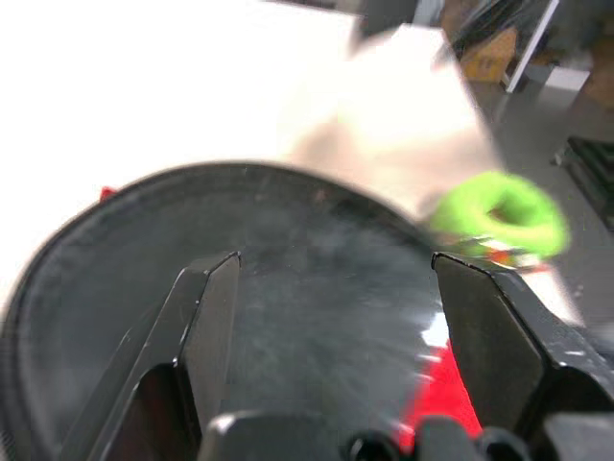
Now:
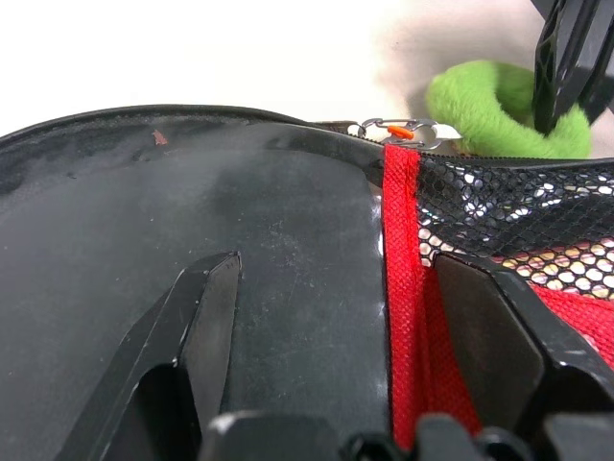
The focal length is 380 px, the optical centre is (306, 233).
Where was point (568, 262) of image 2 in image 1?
hidden
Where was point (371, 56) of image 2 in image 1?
[368, 169]
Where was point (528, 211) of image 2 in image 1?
hidden
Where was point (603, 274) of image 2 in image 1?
hidden
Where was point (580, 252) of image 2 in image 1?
hidden
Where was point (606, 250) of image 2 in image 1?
hidden
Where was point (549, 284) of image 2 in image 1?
hidden
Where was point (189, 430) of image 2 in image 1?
on the gripper
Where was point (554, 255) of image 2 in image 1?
hidden
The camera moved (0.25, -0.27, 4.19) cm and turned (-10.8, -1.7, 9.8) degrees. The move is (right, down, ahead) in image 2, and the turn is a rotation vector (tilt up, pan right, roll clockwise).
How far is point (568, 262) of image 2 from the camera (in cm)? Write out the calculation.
Same point in image 1: hidden, so can't triangulate
Estimated depth ~ 10.8 cm
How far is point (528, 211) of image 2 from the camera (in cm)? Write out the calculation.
Same point in image 1: hidden, so can't triangulate
Estimated depth ~ 11.4 cm
